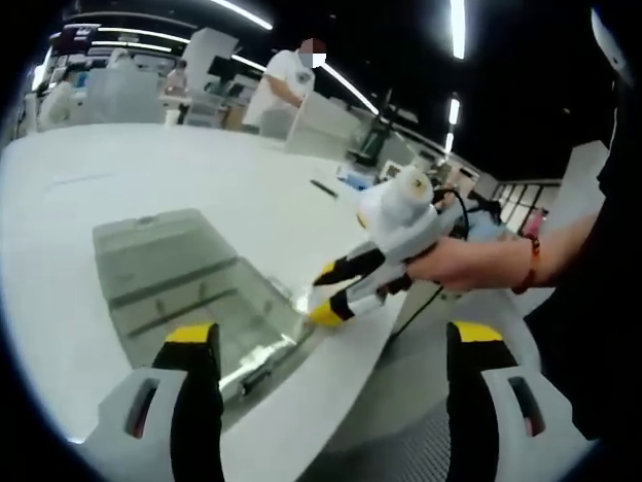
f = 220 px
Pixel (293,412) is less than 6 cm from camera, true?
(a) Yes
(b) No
(b)
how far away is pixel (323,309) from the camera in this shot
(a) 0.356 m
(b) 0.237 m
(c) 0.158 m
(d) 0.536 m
(b)
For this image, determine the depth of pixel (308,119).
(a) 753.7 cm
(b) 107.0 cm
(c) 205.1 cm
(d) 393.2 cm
(b)
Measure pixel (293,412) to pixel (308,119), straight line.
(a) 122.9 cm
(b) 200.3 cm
(a)
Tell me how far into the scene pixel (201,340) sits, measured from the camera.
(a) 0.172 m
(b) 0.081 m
(b)
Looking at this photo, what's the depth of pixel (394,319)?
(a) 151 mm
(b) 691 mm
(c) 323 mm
(c)
